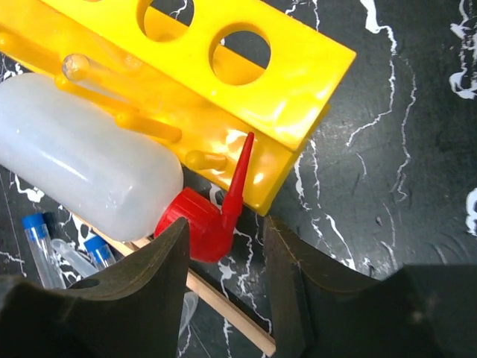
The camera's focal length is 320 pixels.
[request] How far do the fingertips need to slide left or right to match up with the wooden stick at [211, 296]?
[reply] 0.4 cm to the left.
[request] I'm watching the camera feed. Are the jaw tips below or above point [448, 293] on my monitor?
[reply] Above.
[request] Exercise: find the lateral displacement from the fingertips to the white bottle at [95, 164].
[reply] 6.0 cm to the left.
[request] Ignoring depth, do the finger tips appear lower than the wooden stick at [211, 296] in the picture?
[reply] No.
